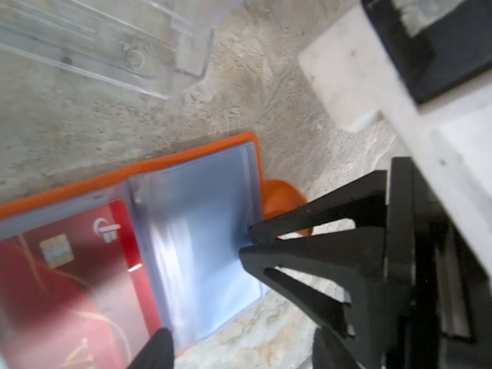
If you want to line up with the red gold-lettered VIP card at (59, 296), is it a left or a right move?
left
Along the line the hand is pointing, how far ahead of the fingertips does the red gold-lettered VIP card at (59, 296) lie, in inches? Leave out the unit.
1.0
